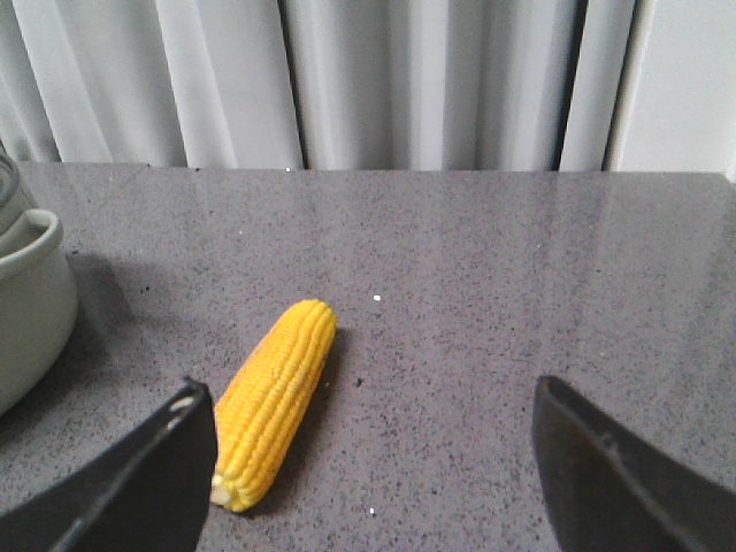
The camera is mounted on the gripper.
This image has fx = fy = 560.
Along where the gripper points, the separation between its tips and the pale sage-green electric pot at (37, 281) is 256 millimetres.
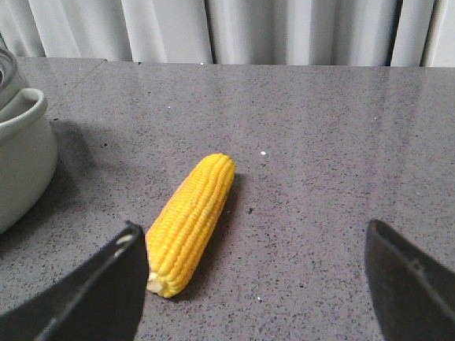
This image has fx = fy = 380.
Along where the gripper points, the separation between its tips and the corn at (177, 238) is 168 millimetres.
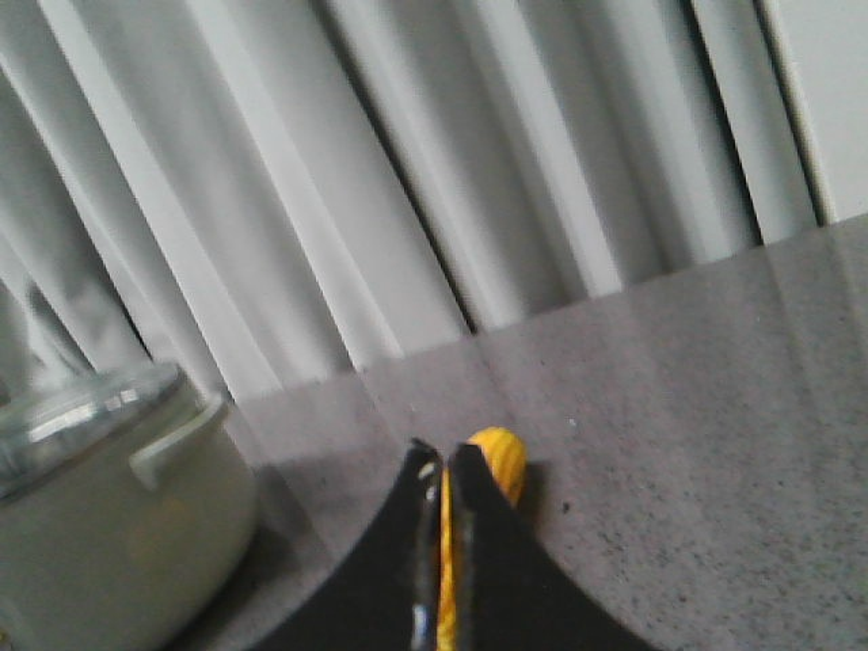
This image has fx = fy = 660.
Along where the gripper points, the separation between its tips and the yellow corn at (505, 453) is 239 millimetres.
